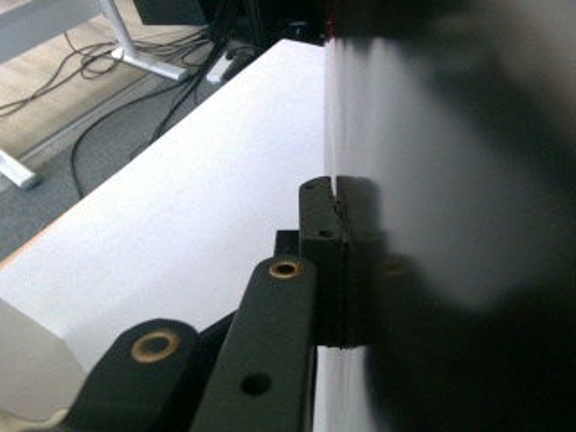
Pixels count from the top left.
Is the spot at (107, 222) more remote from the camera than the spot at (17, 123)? no
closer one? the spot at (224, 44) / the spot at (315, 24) spot at (315, 24)
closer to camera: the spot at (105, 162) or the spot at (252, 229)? spot at (252, 229)
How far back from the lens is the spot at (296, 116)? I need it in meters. 0.5
